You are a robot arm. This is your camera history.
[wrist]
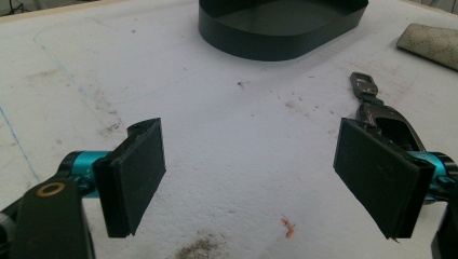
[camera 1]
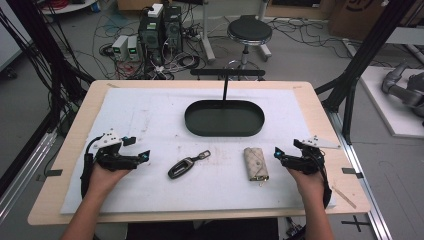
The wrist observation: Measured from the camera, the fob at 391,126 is 0.183 meters away.
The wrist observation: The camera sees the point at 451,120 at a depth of 0.224 meters.
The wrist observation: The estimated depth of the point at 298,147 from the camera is 0.180 meters.
